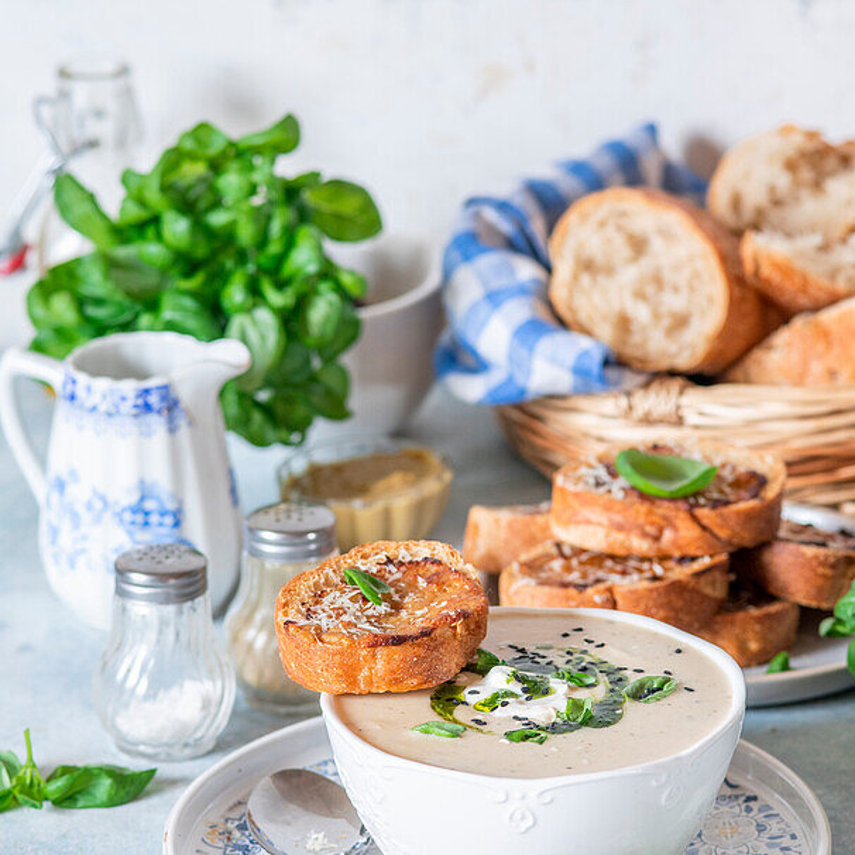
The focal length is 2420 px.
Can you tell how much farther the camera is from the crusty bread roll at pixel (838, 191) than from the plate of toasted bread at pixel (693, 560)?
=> 30.8 centimetres
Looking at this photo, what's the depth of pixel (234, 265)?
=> 107.4 centimetres
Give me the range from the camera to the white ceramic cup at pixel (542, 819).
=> 73.5 centimetres
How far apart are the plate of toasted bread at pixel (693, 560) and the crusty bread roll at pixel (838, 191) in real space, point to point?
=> 36.4 centimetres
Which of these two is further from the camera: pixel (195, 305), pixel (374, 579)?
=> pixel (195, 305)
